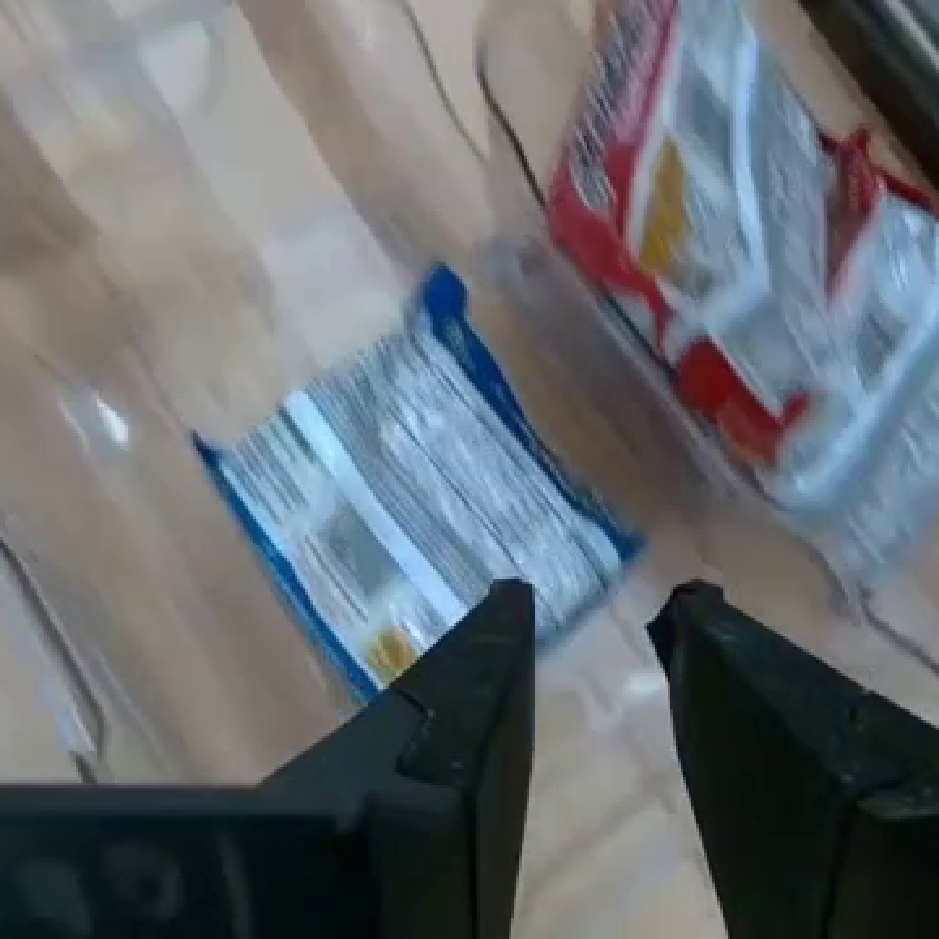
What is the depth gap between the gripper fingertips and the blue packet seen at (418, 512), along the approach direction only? The blue packet seen at (418, 512): 15 cm.
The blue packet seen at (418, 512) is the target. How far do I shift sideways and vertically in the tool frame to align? Move the gripper 5 cm left and 5 cm down.
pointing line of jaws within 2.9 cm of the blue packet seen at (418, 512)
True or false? false
